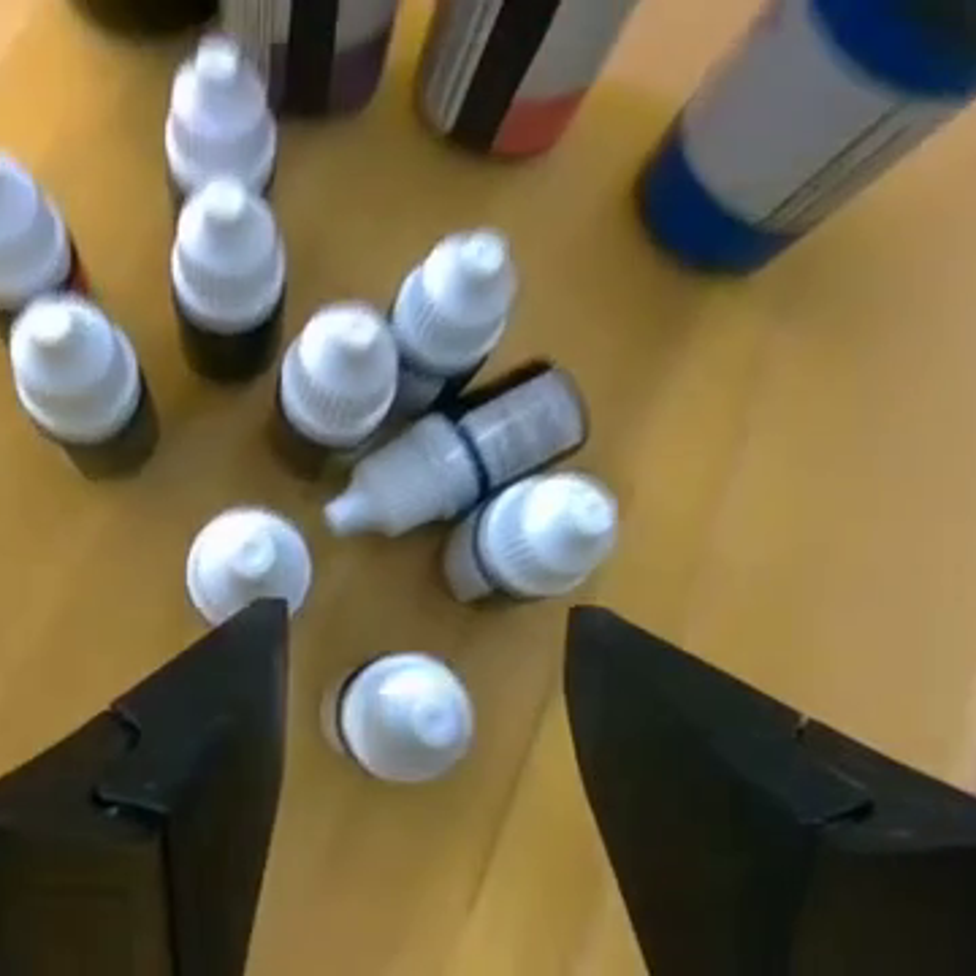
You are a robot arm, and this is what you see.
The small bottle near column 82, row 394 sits 123 mm from the camera.
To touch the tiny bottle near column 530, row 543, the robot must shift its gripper 13 mm right, 7 mm up and 18 mm forward.
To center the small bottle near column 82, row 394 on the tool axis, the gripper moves 50 mm left and 27 mm up.
